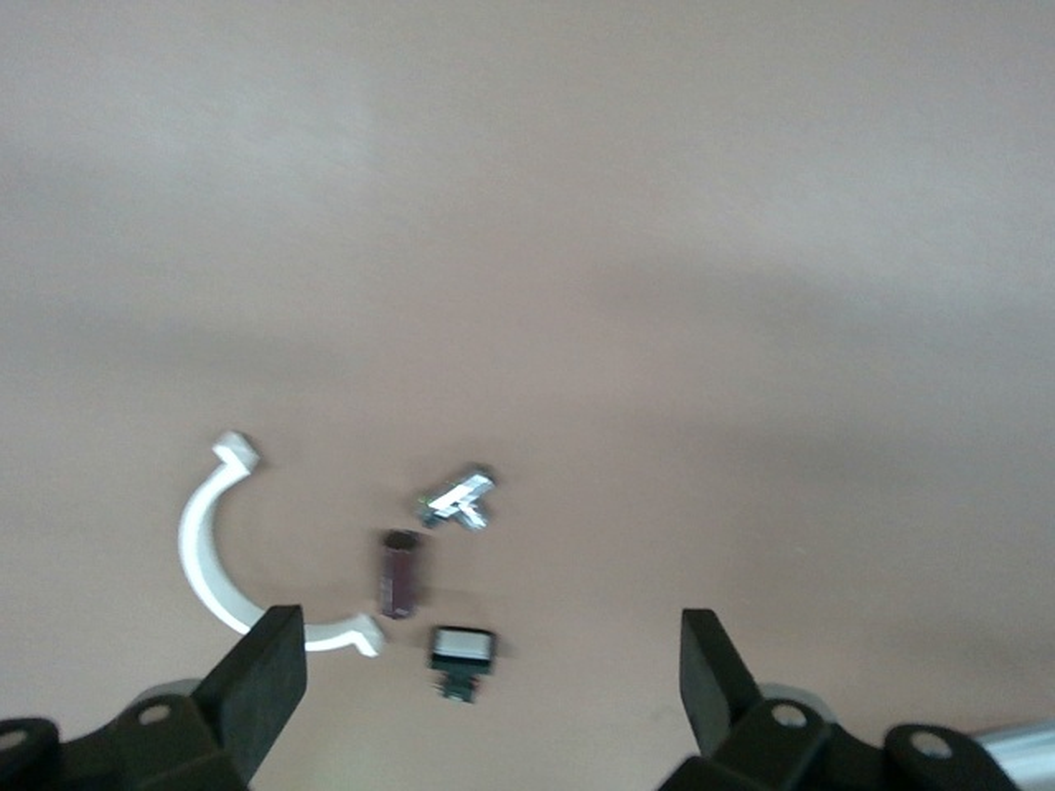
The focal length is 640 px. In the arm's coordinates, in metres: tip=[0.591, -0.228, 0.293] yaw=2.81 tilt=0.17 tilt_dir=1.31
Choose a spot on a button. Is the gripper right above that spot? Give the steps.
Button: pixel (457, 493)
Going straight down, the gripper lands at: (512, 381)
Offset right in the picture ≈ -0.041 m
Offset up in the picture ≈ -0.078 m
Picture right, in the arm's axes = (cos(yaw), sin(yaw)) = (cos(2.81), sin(2.81)) = (-0.946, 0.326)
Picture up, in the arm's axes = (-sin(yaw), cos(yaw)) = (-0.326, -0.946)
Move = offset right · picture right + offset up · picture up = -0.041 · (-0.946, 0.326) + (-0.078) · (-0.326, -0.946) = (0.064, 0.060) m
New position = tip + move = (0.591, -0.228) + (0.064, 0.060) = (0.655, -0.168) m
Distance to move = √(0.064² + 0.060²) = 0.088 m
Lined up (within 0.02 m)? 0.088 ≥ 0.02, so no
